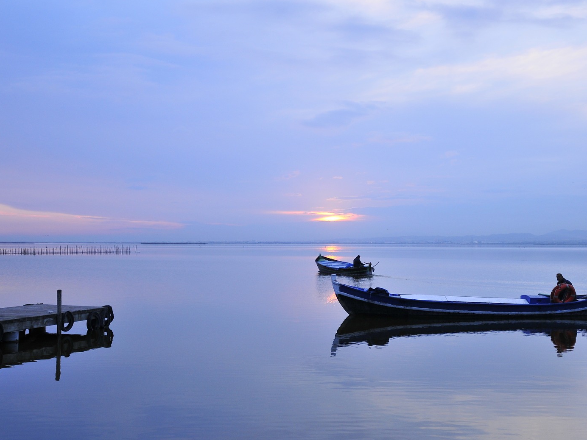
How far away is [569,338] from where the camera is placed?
2187cm

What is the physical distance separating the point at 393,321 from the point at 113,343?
11.2 meters

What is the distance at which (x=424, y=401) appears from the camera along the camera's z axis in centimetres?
1274

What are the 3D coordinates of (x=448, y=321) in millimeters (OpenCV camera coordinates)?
(6606, 4322, 24825)

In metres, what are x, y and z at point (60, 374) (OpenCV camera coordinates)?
(-6.02, 3.99, 15.89)

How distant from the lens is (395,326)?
2407cm

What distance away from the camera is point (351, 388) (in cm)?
1392

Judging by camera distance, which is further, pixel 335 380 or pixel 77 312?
pixel 77 312

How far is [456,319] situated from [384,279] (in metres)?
31.2

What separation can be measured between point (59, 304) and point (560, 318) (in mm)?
19806

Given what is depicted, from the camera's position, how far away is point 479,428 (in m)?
10.7

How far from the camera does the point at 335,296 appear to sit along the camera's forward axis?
38074mm

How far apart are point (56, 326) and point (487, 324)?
1711cm

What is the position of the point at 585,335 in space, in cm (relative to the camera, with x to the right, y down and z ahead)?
(1137, 451, 2243)

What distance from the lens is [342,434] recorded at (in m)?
10.6

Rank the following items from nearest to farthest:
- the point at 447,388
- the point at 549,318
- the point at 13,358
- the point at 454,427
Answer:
the point at 454,427, the point at 447,388, the point at 13,358, the point at 549,318

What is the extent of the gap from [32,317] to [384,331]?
1230 cm

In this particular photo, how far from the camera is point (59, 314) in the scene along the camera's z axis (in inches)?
786

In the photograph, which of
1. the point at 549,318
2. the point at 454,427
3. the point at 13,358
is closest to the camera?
the point at 454,427

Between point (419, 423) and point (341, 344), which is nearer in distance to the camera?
point (419, 423)

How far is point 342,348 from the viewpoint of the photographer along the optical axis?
1930 centimetres

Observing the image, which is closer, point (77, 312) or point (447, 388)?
point (447, 388)

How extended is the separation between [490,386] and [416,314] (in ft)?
35.2
